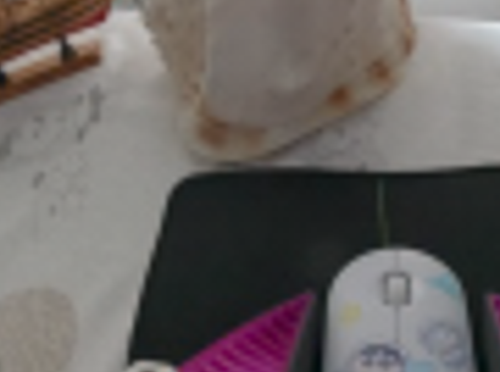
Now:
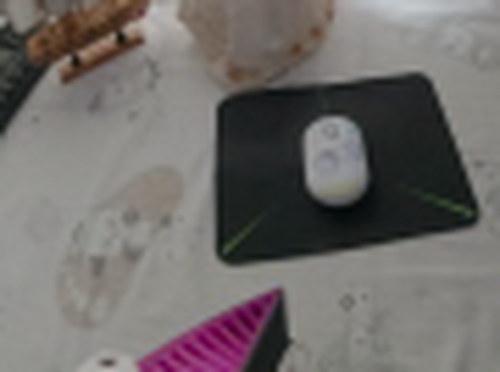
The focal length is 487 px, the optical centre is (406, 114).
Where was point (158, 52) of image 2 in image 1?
[112, 80]
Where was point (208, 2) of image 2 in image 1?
out of view
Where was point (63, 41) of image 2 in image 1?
out of view
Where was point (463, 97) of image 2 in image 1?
out of view
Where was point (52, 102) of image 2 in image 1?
out of view
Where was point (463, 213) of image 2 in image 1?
out of view
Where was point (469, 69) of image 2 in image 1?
out of view
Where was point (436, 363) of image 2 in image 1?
out of view
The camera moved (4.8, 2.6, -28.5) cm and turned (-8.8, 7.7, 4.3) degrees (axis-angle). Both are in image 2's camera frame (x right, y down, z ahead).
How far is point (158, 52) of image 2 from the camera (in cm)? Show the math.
Match in image 1: (112, 80)
Lens distortion: too large to triangulate
Depth ≈ 57.9 cm
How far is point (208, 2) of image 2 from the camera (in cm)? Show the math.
Match in image 1: out of view, so can't triangulate
Depth ≈ 51.5 cm
